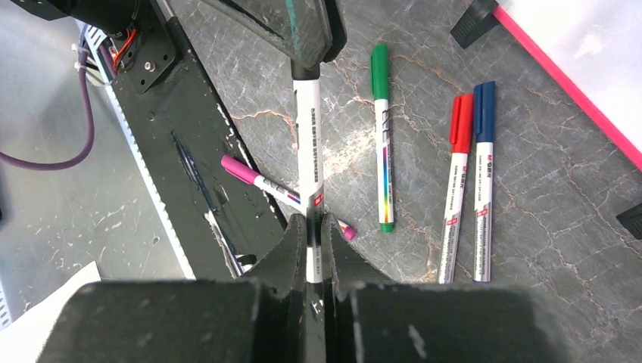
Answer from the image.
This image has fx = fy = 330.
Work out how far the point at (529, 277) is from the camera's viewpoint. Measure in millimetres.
The depth is 212 mm.
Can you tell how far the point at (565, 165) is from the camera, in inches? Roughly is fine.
Depth: 8 in.
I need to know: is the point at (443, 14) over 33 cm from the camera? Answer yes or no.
no
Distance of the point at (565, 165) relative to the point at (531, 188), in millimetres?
That's roughly 24 mm.
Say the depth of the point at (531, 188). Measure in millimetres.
I'd estimate 213 mm.
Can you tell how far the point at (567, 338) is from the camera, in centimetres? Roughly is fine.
Depth: 20 cm.
